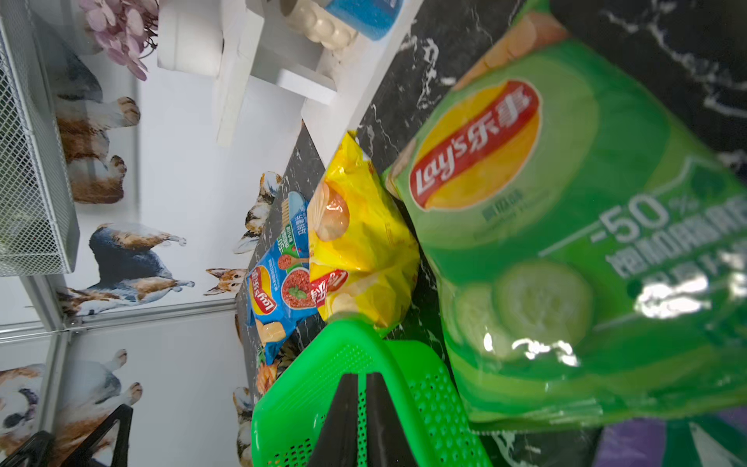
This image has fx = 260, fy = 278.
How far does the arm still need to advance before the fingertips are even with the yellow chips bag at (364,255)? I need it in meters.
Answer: around 0.160 m
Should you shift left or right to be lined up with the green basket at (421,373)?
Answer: right
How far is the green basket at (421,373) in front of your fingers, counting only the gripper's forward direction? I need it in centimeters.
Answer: around 8.3 cm
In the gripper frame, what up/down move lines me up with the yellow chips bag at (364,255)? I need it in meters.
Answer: 0.043 m down
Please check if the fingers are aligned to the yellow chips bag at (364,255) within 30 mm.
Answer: no
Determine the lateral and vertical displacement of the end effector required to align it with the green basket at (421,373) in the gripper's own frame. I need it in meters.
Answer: 0.047 m right; 0.102 m down
